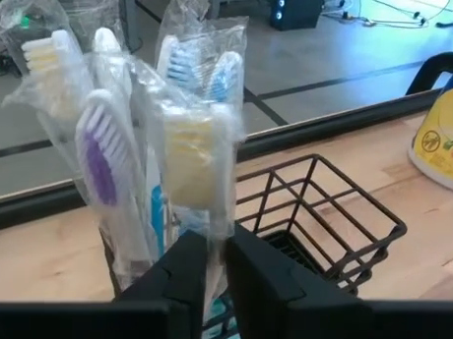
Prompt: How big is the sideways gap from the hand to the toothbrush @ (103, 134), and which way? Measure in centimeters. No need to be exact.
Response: That's 3 centimeters left.

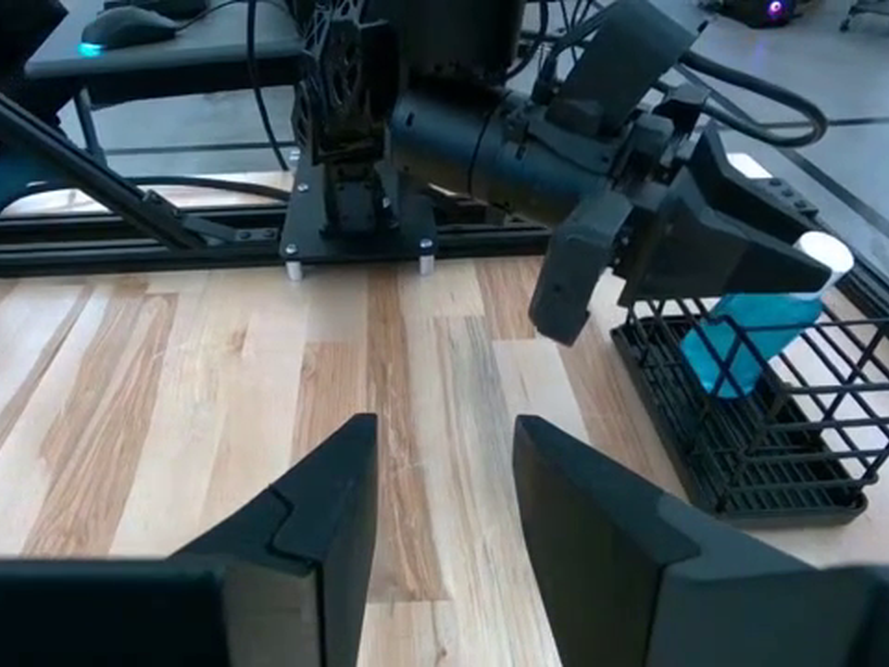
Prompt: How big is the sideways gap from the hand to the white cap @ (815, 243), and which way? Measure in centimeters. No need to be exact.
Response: That's 17 centimeters right.

